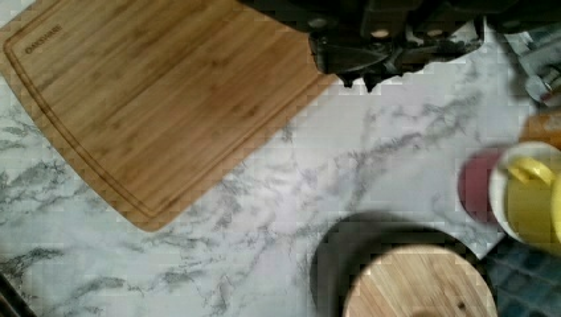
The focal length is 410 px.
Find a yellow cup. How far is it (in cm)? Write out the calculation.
Pixel: (535, 181)
Edges: (533, 159), (533, 245)
Size in the image = 245 − 159 = 86 px
True size ≈ 9.1 cm
Distance from the camera = focal length × true size ÷ size in the image = 410 × 9.1 ÷ 86 = 43.4 cm
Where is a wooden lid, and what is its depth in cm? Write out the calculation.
Pixel: (420, 281)
Edges: (356, 280), (484, 280)
Size in the image = 484 − 356 = 128 px
True size ≈ 11.9 cm
Distance from the camera = focal length × true size ÷ size in the image = 410 × 11.9 ÷ 128 = 38.1 cm
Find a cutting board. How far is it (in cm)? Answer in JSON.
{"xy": [158, 85], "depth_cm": 48.4}
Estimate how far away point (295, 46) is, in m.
0.50
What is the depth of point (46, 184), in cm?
48.0
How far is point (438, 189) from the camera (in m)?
0.53
